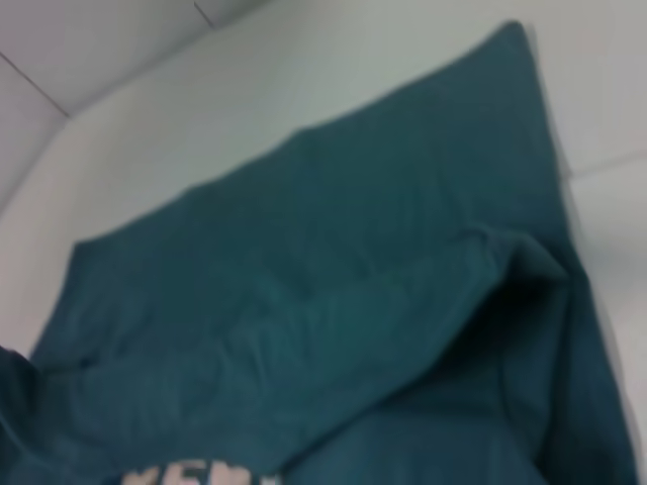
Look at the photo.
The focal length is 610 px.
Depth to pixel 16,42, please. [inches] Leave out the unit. 41.3
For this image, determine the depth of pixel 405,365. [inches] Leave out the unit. 12.8
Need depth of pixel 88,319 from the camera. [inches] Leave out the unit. 23.2
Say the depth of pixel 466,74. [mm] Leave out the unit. 478
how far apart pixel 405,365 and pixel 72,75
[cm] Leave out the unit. 98.3
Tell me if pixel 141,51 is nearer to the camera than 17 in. no
